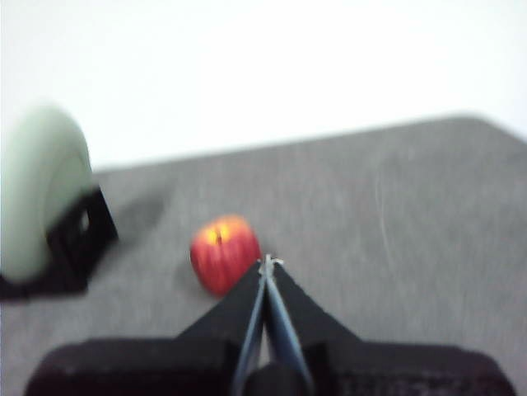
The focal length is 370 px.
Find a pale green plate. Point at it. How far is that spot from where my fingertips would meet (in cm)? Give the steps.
Where the fingertips would meet: pixel (269, 268), depth ~ 13.4 cm
Pale green plate: pixel (37, 190), depth ~ 37.2 cm
Forward = object depth - fingertip depth = 37.2 - 13.4 = 23.8 cm
Right of the fingertips ~ -23.2 cm
Down from the fingertips ~ -3.3 cm
Total distance = sqrt(forward**2 + right**2 + down**2) = sqrt(23.8**2 + (-23.2)**2 + (-3.3)**2) = 33.4 cm
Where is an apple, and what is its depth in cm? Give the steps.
Position in the image: (224, 252)
Edge pixels: (197, 276), (249, 225)
Apparent span = sqrt((249 - 197)**2 + (276 - 225)**2) = 73 px
Real span ~ 7.4 cm
Distance from the camera = focal length * real span / apparent span = 370 * 7.4 / 73 = 37.5 cm
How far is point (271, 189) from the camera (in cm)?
59.5
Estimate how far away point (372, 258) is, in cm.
40.4
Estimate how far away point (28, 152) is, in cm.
35.6
